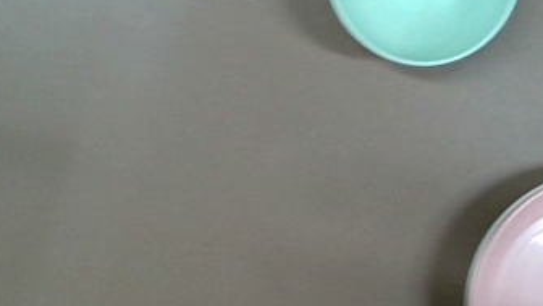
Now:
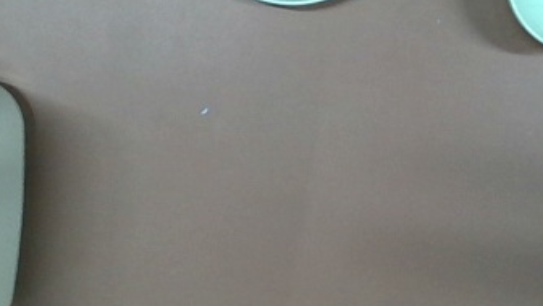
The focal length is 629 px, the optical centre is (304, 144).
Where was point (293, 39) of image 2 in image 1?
out of view
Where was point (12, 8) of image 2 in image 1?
out of view
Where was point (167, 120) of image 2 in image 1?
out of view
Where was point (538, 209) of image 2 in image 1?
[343, 245]
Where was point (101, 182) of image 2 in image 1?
out of view
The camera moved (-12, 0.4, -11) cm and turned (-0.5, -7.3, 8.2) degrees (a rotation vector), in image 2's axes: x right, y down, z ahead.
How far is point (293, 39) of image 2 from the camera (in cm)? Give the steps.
In image 1: out of view, so can't triangulate
Estimated depth ≈ 58.7 cm
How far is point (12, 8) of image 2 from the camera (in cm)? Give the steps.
In image 1: out of view, so can't triangulate
Estimated depth ≈ 59.5 cm
